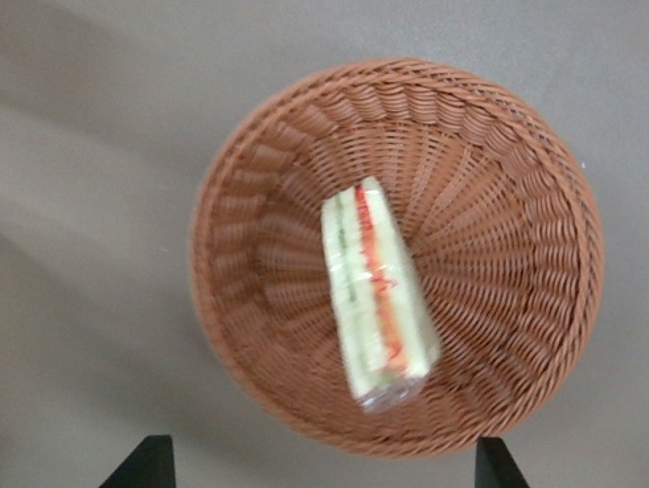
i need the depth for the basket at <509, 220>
about 14.7 inches
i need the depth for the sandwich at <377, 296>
about 12.6 inches
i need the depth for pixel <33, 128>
about 17.7 inches
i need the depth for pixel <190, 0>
about 15.8 inches
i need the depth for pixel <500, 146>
about 13.8 inches
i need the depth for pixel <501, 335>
about 15.6 inches
